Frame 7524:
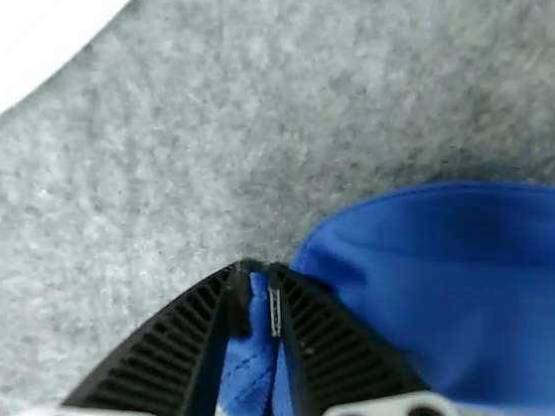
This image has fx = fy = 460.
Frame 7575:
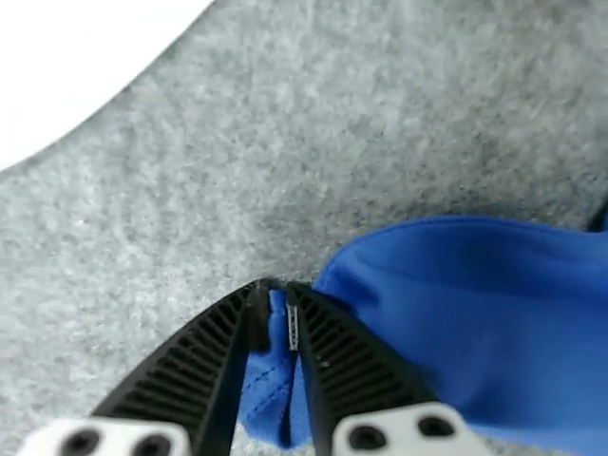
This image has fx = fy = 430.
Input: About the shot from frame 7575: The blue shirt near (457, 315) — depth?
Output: That's 11.4 cm.
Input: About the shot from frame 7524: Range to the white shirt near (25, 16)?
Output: Maybe 9.7 cm.
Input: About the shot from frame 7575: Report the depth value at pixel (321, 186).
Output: That's 11.4 cm.
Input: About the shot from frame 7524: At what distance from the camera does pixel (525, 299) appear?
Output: Estimated at 11.4 cm.
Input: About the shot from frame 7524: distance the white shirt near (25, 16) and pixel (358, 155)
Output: Around 8.0 cm, point to point.
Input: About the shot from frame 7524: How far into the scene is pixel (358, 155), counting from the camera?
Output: Maybe 11.3 cm.
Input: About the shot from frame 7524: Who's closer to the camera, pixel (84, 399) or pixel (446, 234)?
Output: Pixel (84, 399) is nearer the lens.
